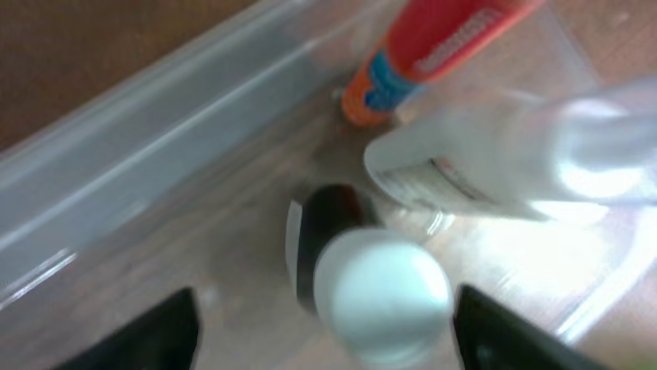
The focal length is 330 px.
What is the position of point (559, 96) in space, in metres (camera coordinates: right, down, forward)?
(0.158, -0.062, 0.226)

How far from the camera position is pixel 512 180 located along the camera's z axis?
0.091 metres

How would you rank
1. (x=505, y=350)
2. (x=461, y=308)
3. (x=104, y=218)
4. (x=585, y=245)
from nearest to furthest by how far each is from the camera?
1. (x=505, y=350)
2. (x=461, y=308)
3. (x=104, y=218)
4. (x=585, y=245)

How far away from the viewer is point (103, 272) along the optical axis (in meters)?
0.173

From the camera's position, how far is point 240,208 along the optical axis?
0.187 meters

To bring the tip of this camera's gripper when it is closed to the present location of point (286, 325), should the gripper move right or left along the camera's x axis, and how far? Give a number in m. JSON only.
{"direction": "left", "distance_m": 0.023}

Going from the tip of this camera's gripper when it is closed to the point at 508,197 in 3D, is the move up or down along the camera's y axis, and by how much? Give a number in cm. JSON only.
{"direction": "up", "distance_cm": 3.0}

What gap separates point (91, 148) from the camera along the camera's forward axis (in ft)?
0.575

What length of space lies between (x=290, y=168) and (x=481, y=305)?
13.4cm

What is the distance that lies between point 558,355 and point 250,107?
17.4cm

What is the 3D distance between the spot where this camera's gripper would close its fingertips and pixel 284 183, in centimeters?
10.6

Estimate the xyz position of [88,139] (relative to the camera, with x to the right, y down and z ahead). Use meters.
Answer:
(-0.128, -0.025, 0.175)

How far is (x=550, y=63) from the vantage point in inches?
8.90

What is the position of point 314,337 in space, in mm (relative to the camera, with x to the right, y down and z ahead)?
(-9, 87, 192)

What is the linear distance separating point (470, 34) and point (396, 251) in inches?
2.65

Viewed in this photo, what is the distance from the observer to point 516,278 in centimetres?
21.6

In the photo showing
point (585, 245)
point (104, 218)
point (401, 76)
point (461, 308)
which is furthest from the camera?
point (585, 245)

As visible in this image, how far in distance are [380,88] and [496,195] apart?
2.73 inches

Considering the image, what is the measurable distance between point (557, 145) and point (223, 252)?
162mm

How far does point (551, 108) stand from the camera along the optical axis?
82 mm

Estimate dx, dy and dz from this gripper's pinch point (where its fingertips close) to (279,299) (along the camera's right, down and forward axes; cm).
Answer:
(-2.7, 3.1, 9.4)

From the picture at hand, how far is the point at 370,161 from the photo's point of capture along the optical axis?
0.588ft

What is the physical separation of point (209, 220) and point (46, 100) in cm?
10.5

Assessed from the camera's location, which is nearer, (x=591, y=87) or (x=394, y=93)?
(x=394, y=93)

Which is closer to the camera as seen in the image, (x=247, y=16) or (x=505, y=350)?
(x=505, y=350)

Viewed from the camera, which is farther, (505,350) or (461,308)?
(461,308)

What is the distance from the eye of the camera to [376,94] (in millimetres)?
151
